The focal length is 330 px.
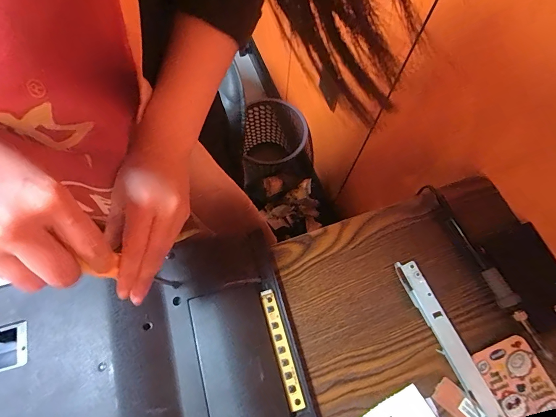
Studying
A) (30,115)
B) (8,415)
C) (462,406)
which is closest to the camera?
(30,115)

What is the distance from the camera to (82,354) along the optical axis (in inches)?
11.84

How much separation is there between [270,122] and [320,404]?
1012mm

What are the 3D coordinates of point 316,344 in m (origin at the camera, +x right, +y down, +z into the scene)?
(0.042, 0.151, 0.371)

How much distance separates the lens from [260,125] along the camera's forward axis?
122.1 centimetres

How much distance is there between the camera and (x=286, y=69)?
115.2 centimetres

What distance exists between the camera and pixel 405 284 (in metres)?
0.39

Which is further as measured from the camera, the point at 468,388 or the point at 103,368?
the point at 468,388

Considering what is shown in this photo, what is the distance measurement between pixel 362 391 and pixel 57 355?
30.3 centimetres

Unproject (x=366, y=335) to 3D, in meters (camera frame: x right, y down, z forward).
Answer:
(0.098, 0.141, 0.375)

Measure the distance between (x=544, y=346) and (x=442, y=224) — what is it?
0.510ft

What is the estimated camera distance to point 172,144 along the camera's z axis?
0.990 ft

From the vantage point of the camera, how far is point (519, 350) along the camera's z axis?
35.4 centimetres

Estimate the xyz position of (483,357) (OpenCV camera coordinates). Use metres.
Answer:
(0.215, 0.155, 0.356)

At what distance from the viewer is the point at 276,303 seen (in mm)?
374

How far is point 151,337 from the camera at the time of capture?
32.3cm

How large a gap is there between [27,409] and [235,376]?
0.18 m

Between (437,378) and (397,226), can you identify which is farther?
(397,226)

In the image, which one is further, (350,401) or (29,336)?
(350,401)

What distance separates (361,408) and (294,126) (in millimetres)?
1042

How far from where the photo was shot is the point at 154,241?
258 mm

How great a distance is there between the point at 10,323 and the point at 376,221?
1.340 ft

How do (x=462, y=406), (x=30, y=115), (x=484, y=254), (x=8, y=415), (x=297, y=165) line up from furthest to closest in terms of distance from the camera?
(x=297, y=165)
(x=484, y=254)
(x=462, y=406)
(x=8, y=415)
(x=30, y=115)
